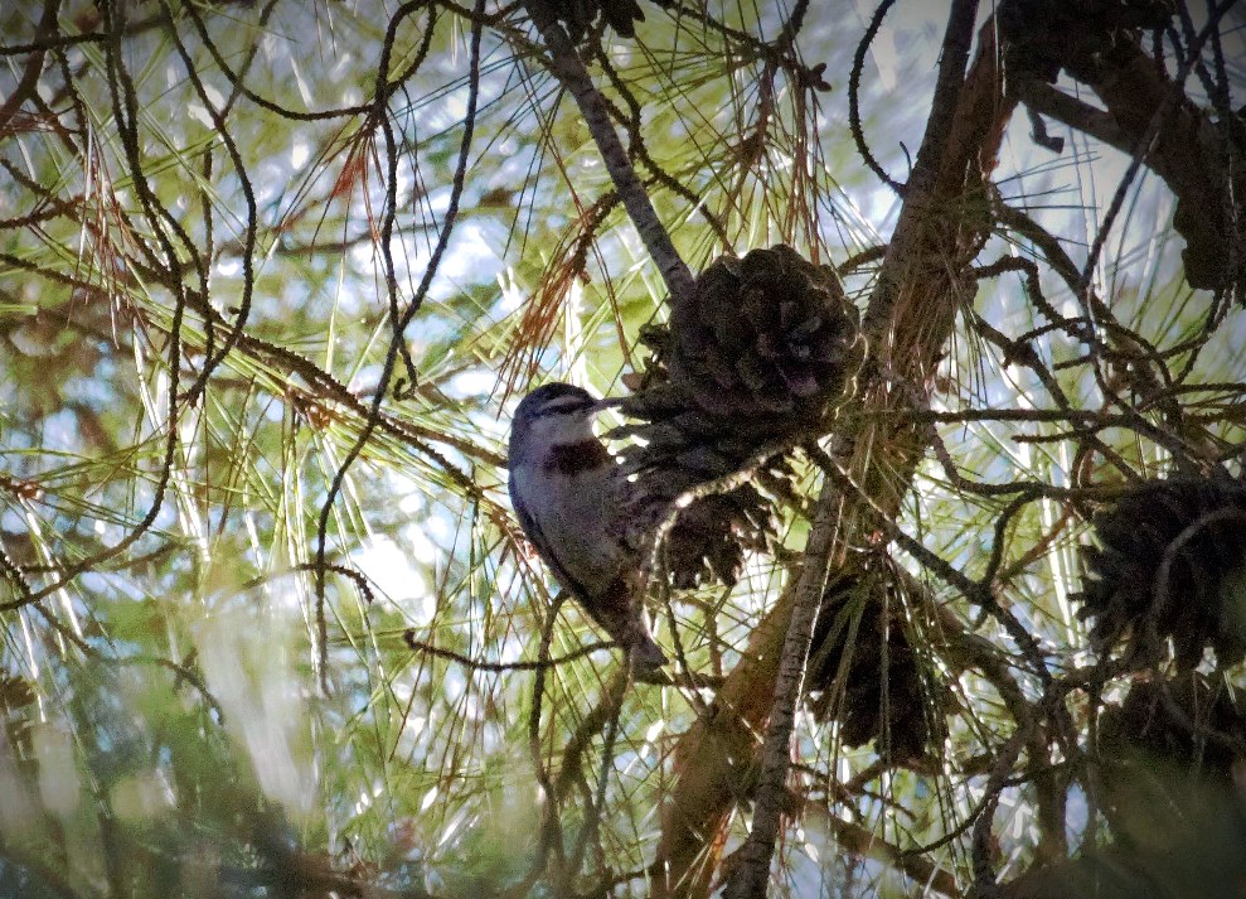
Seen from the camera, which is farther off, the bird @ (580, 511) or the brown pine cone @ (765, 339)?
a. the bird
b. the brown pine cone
a. the bird
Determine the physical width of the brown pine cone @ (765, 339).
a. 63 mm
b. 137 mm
a. 63 mm
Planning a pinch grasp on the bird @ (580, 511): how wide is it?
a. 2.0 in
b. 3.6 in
a. 2.0 in
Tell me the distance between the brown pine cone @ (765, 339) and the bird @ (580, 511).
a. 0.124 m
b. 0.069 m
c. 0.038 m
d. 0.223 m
d. 0.223 m
